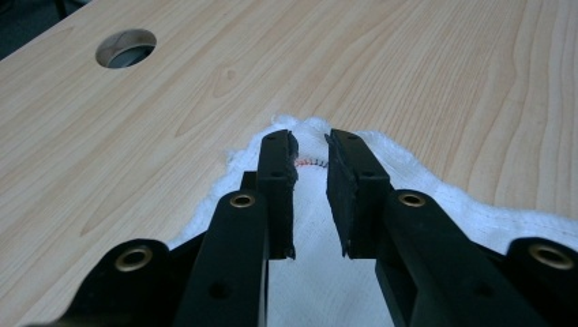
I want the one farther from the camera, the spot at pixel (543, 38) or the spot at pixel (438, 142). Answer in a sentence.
The spot at pixel (543, 38) is the more distant one.

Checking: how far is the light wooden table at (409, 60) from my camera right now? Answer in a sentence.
The depth is 8.5 inches.

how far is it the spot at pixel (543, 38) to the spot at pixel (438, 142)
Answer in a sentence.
It comes to 5.4 inches.

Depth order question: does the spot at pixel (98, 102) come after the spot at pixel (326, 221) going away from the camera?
Yes.

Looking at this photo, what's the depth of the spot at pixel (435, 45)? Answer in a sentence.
I'd estimate 8.8 inches.

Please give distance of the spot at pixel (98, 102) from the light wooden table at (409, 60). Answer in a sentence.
I get 9.0 inches.

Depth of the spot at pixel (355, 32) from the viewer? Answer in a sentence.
Its depth is about 9.3 inches.

